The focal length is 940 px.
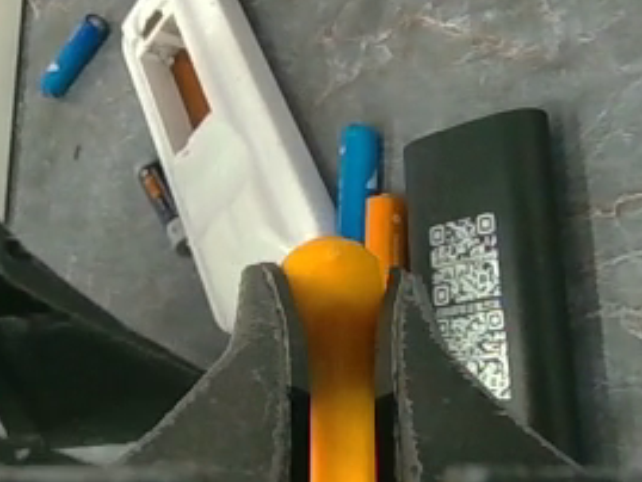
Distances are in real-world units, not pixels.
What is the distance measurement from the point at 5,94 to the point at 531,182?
0.291 meters

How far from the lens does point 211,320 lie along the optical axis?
0.974 ft

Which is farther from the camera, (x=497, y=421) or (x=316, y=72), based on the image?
(x=316, y=72)

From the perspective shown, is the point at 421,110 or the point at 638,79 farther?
the point at 421,110

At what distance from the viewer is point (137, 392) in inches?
10.80

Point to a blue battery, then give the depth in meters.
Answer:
(356,168), 0.245 meters

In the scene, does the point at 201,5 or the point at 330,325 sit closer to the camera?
the point at 330,325

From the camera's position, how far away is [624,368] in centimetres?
19.2

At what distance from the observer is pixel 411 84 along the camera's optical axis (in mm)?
246

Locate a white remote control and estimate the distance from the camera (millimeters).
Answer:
(223, 132), 270 millimeters

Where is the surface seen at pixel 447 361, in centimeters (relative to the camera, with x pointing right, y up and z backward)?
(1.5, -1.4, -11.2)

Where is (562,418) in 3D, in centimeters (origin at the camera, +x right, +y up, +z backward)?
(4.9, -3.6, -19.0)

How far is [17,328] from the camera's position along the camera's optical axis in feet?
0.867

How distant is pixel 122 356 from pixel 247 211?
55 mm

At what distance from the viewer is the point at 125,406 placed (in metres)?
0.277

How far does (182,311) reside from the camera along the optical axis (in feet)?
1.015

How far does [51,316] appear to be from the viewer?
26.1cm

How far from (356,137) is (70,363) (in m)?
0.104

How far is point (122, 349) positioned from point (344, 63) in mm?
102
